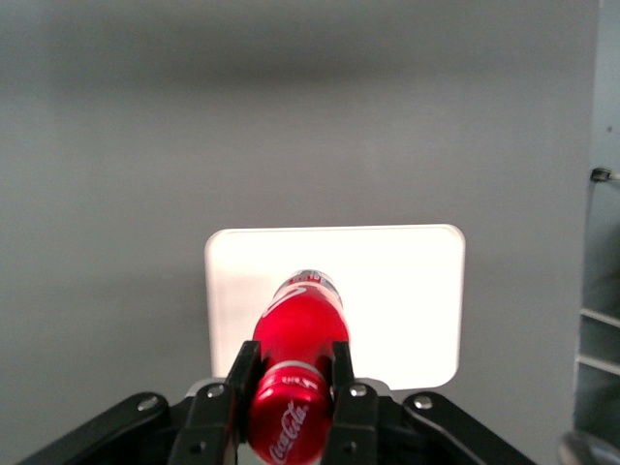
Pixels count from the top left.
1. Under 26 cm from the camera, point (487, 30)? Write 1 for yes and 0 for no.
0
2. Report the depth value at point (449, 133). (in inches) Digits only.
21.4
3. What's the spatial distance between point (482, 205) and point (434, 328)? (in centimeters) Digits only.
20.6
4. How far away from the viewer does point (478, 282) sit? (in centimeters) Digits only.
58.6
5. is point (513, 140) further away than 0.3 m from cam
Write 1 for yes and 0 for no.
1
